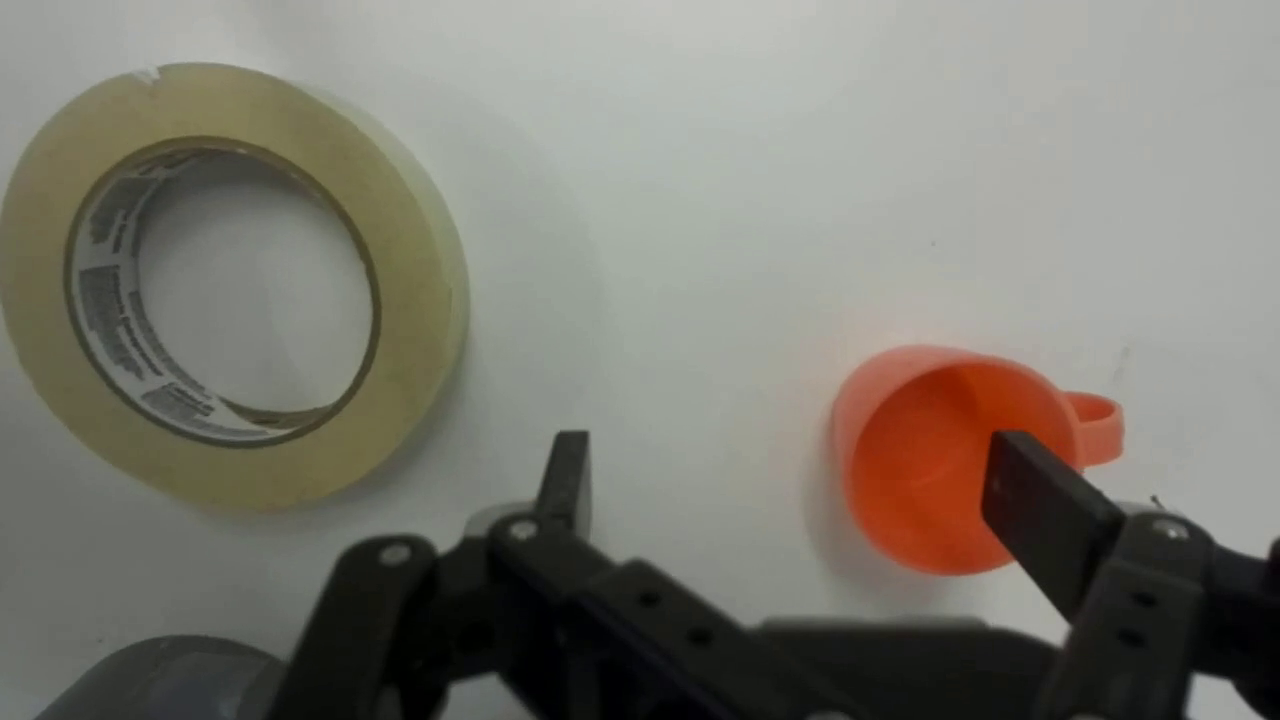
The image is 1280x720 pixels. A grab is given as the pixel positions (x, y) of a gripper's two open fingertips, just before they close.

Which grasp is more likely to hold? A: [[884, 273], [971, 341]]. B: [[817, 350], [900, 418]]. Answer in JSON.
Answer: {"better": "B", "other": "slips"}

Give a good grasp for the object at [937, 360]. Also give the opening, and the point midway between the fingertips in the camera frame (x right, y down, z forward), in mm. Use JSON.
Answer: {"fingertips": [[834, 347], [890, 412]], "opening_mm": 27, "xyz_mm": [65, 6, 217]}

